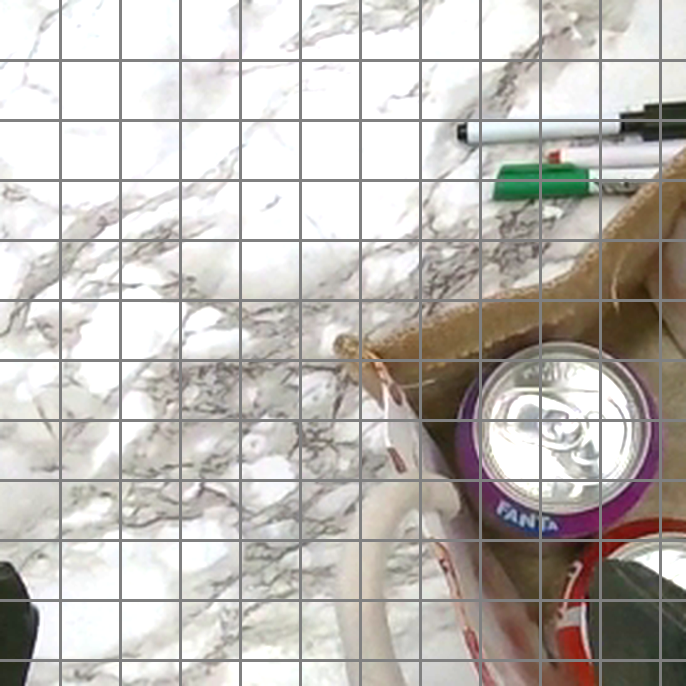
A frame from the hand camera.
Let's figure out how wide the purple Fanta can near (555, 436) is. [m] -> 0.061
